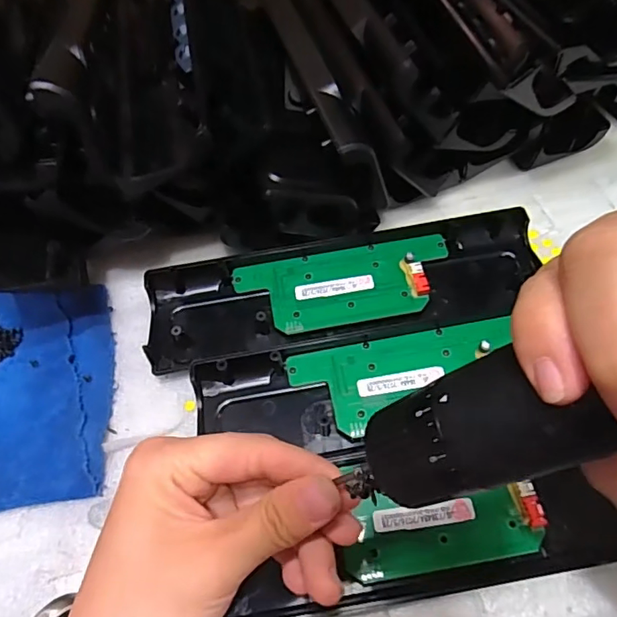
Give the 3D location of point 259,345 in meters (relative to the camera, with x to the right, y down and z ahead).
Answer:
(-0.030, 0.022, 0.314)

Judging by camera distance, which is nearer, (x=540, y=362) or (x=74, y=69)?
(x=540, y=362)

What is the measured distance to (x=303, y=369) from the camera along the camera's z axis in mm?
299

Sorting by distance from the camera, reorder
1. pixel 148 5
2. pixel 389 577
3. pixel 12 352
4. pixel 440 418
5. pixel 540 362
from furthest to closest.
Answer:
pixel 148 5, pixel 12 352, pixel 389 577, pixel 440 418, pixel 540 362

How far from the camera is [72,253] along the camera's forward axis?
12.14 inches

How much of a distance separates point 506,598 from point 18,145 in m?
0.35

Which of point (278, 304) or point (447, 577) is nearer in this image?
point (447, 577)

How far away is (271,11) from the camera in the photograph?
35.5 cm

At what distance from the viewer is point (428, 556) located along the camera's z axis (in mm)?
246

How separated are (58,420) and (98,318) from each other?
0.07m

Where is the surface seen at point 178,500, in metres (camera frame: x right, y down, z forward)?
(-0.049, 0.072, 0.193)

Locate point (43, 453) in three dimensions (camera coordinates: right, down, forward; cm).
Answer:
(-14.7, 8.1, 28.7)

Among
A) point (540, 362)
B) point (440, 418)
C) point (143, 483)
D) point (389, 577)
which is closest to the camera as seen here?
point (540, 362)

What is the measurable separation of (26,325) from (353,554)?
0.799ft

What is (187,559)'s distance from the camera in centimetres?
17.9

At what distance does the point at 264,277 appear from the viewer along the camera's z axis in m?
0.33

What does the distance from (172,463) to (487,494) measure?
156 mm

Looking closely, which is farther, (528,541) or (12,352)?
(12,352)

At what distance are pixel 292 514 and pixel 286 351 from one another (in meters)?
0.13

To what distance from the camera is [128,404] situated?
0.30 metres

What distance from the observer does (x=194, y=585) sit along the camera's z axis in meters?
0.17

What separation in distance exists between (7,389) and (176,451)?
17.3cm

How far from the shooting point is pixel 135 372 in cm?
31.4
